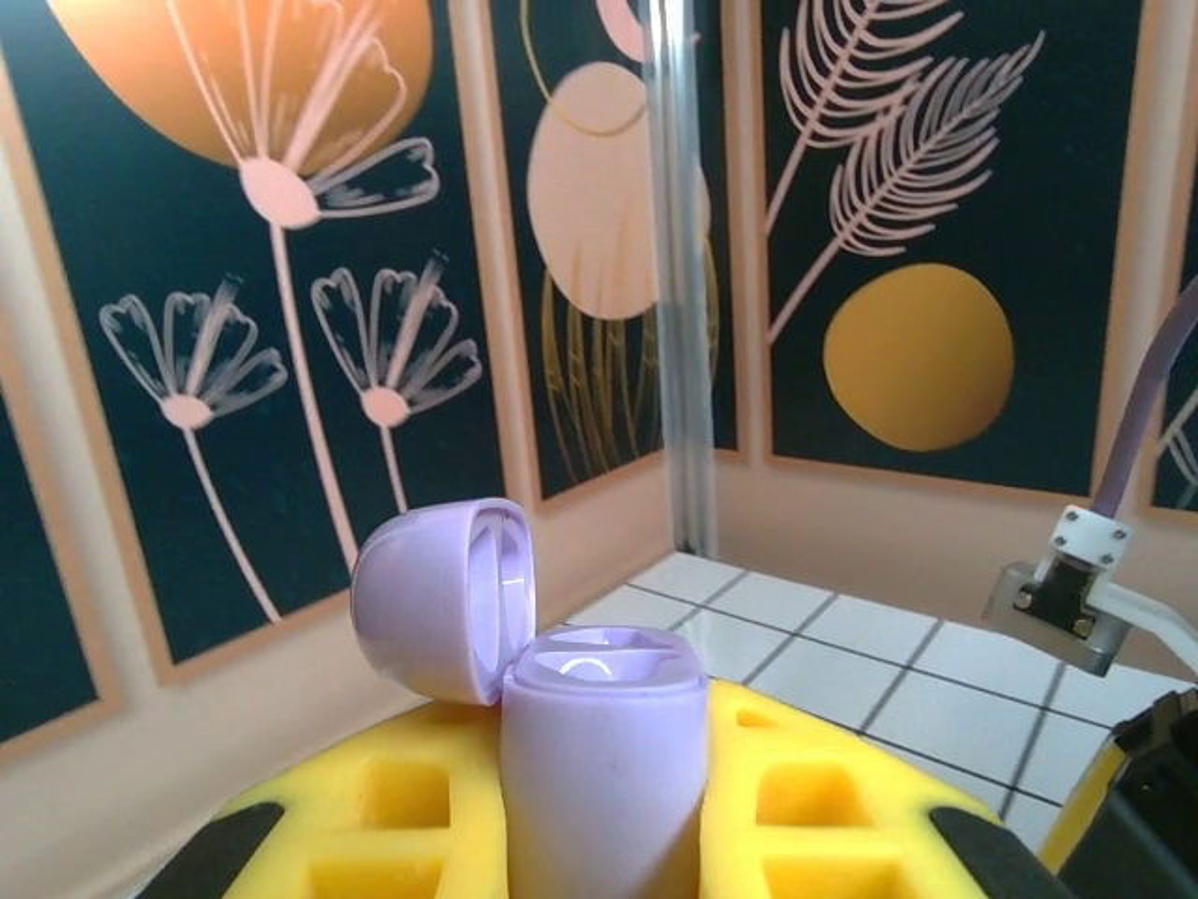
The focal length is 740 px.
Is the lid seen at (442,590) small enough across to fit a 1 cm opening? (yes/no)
No

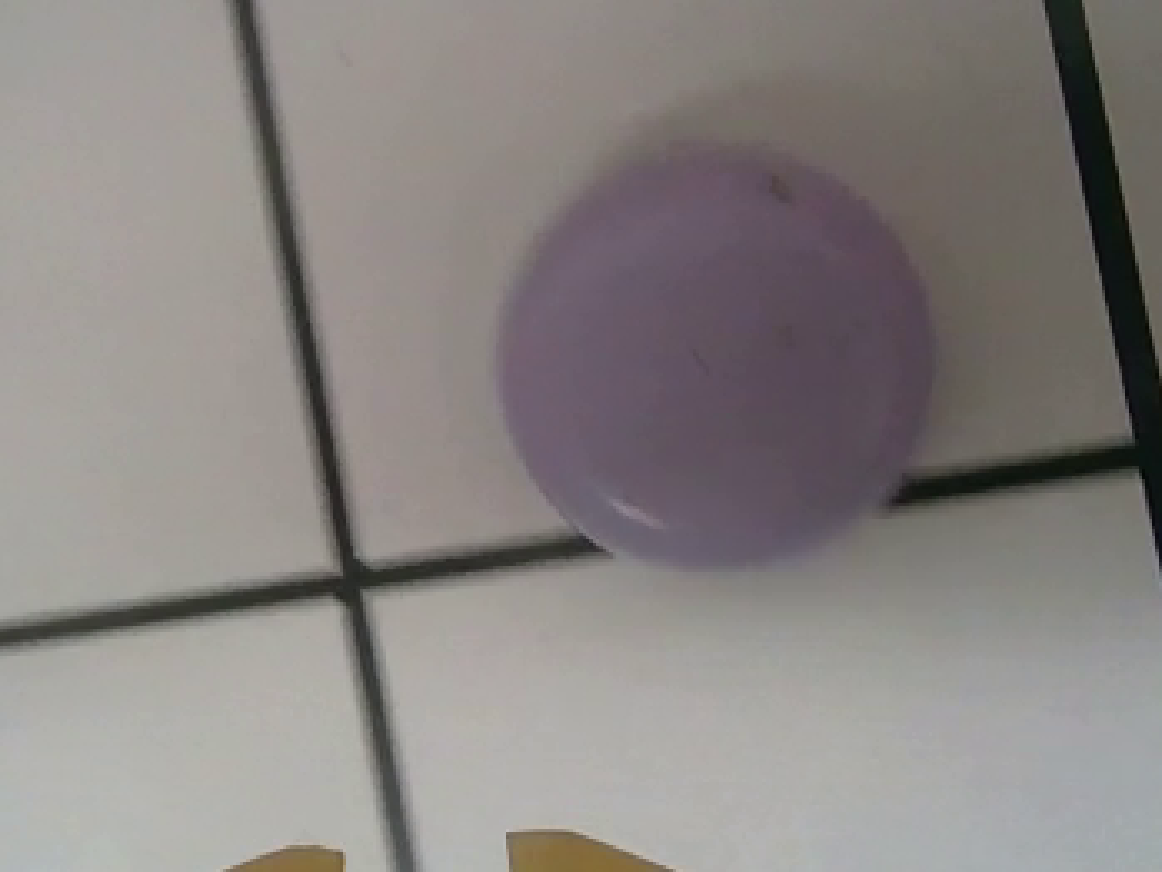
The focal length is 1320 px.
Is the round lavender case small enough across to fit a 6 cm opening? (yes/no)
Yes

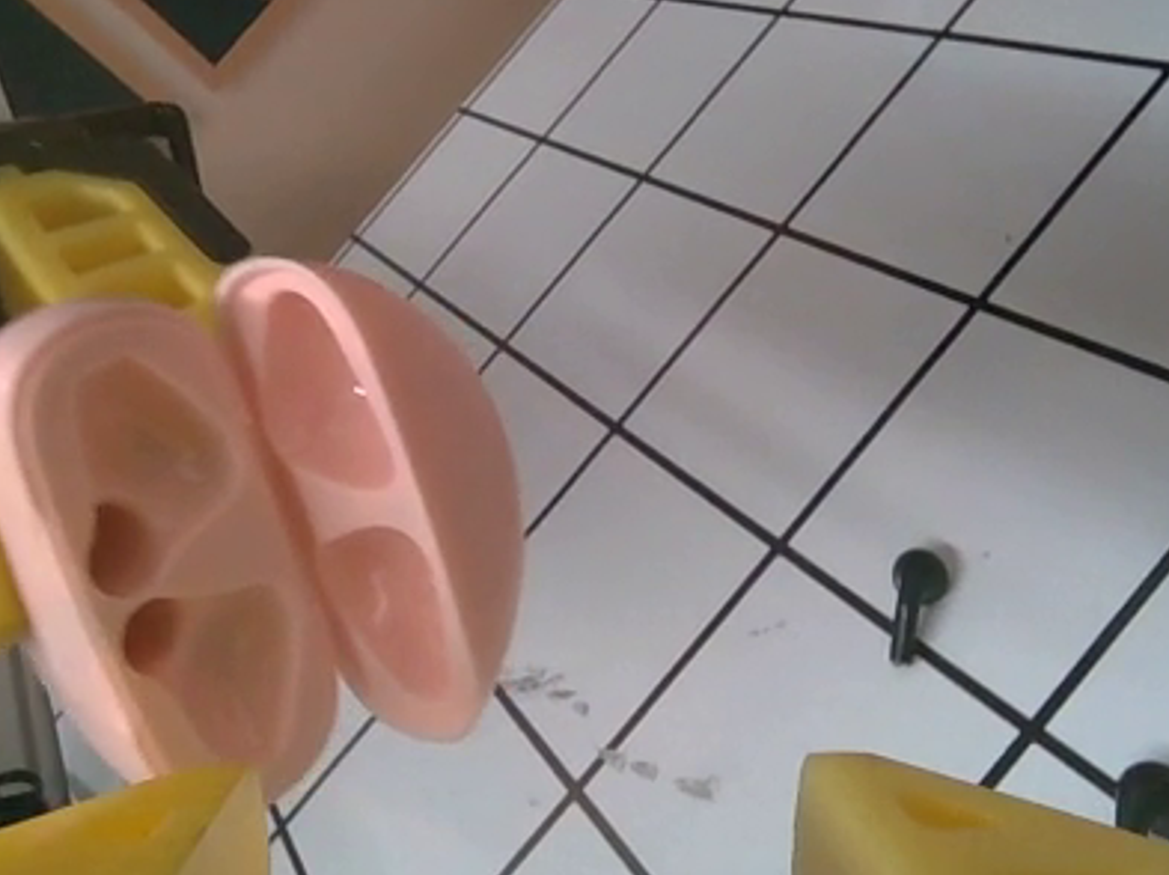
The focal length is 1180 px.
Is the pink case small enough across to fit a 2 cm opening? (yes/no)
No

